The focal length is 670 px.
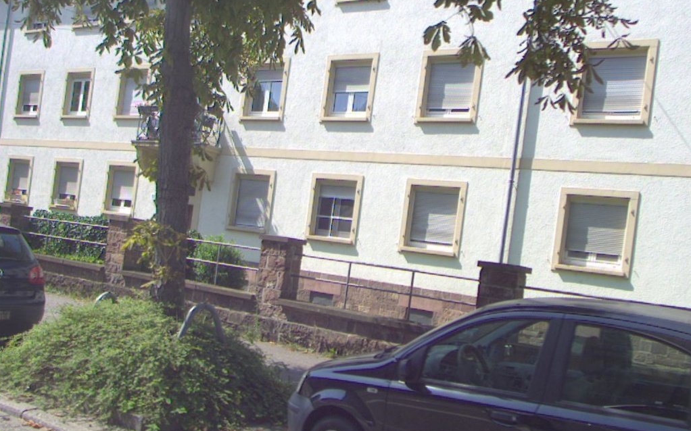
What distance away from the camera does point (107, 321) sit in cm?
618

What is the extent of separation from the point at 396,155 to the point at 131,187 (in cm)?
940

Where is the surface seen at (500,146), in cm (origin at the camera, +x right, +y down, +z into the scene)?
(346, -147, 1516)

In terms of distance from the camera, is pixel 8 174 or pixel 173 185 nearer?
pixel 173 185

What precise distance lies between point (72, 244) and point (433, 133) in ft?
27.8

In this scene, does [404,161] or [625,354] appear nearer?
[625,354]

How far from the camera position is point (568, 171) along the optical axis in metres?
14.4

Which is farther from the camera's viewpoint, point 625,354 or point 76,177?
point 76,177

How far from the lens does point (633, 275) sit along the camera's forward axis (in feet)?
44.3

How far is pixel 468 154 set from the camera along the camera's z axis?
50.9 feet

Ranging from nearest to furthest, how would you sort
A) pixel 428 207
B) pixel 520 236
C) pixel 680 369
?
pixel 680 369
pixel 520 236
pixel 428 207

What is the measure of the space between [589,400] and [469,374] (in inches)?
29.5

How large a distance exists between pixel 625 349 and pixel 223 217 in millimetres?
15630

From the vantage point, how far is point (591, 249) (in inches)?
555

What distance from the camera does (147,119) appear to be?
66.4ft

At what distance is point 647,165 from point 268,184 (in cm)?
944

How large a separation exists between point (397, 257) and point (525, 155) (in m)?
3.71

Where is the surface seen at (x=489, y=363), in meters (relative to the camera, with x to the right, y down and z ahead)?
(1.17, 1.16, 5.42)

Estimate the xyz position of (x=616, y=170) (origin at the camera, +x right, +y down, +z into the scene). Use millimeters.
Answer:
(5528, -863, 13903)

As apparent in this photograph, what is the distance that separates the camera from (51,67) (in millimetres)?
23589

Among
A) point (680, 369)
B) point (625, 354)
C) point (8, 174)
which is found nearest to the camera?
point (680, 369)

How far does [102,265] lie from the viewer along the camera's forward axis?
13.1 metres

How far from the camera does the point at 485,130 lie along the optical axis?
15404mm
